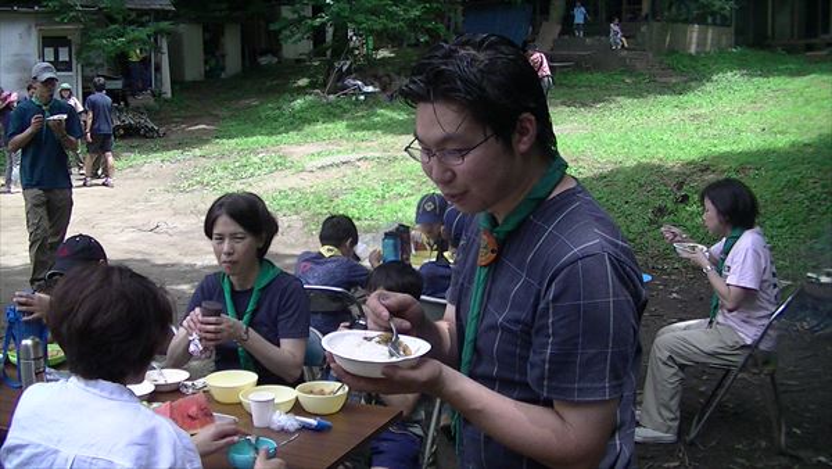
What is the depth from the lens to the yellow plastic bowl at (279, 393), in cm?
290.8
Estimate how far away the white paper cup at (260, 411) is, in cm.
277.3
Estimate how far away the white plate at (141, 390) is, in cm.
305.3
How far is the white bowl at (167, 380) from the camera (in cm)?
317.0
